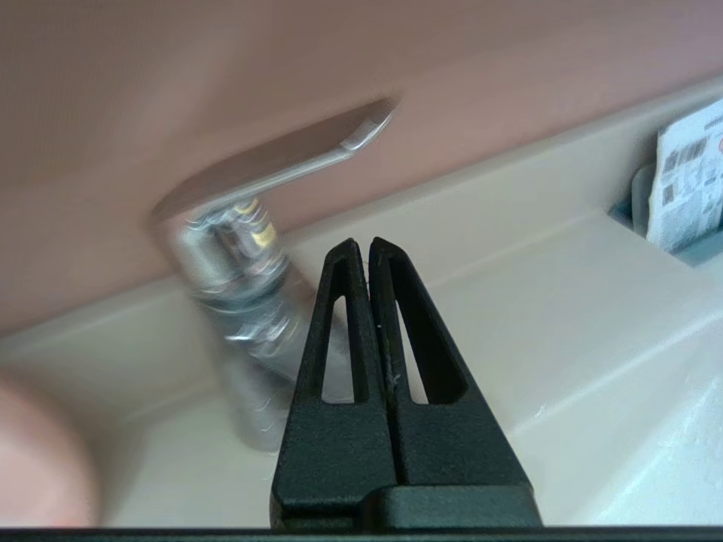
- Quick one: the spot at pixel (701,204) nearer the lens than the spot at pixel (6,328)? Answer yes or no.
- no
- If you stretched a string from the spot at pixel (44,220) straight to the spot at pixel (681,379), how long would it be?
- About 37.1 cm, straight-line.
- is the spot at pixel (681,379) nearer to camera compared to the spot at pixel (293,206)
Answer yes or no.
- no
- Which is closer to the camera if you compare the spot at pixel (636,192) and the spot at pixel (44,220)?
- Looks like the spot at pixel (44,220).
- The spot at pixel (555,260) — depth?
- Looks like 36.8 cm.
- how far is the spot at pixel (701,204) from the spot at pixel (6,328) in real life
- Around 48.7 cm, point to point.
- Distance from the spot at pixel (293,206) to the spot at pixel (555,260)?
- I get 20.3 cm.
